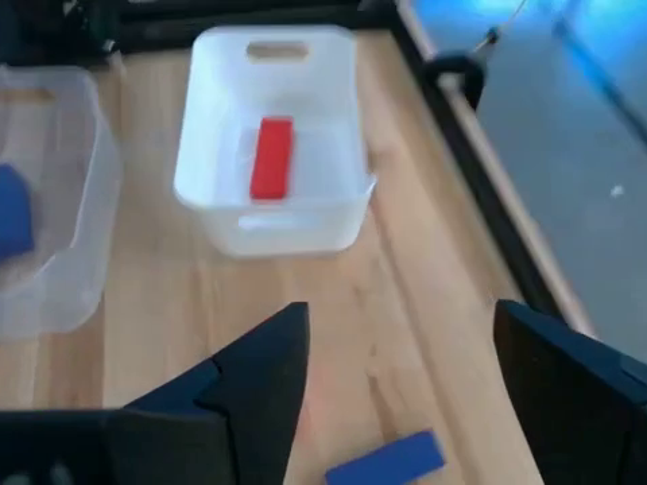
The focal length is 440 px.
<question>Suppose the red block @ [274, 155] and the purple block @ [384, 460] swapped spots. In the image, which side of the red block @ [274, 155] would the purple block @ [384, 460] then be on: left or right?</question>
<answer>Left.</answer>
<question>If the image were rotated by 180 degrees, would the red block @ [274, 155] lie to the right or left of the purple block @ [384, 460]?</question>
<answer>Right.</answer>
